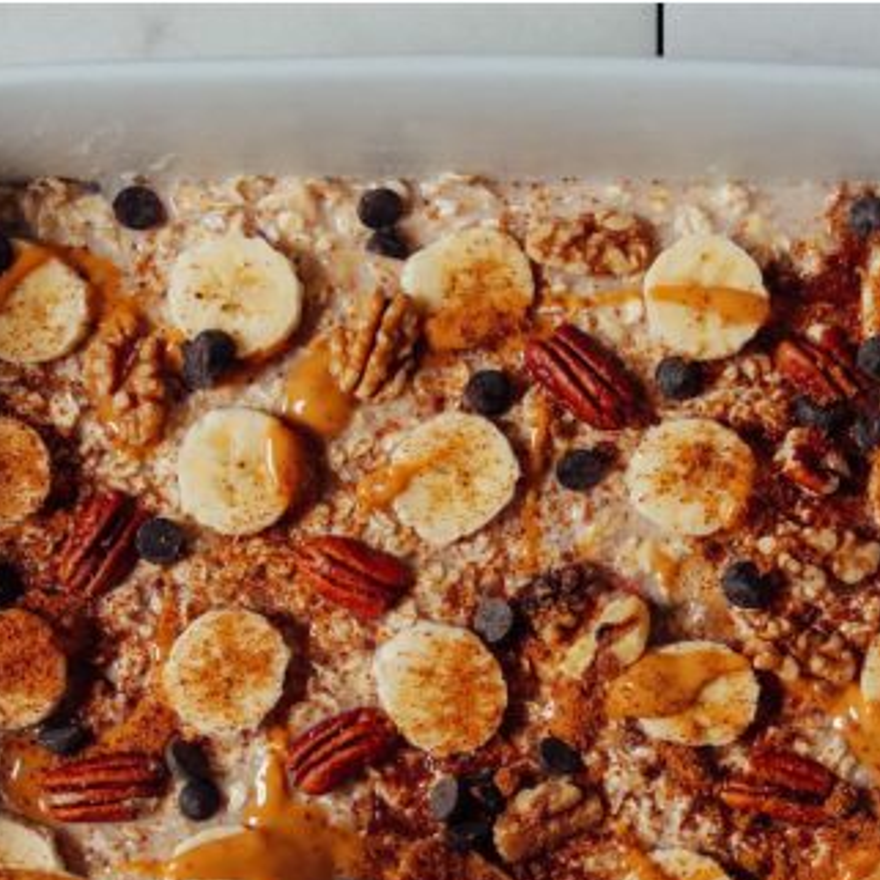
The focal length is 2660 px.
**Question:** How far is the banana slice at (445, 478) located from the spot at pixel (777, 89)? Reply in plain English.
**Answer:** Close to 11.4cm.

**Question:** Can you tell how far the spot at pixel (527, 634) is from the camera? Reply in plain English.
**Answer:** It's roughly 61.1cm from the lens.

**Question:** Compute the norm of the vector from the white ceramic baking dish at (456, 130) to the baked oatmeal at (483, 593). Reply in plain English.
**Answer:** Straight line: 10.5cm.

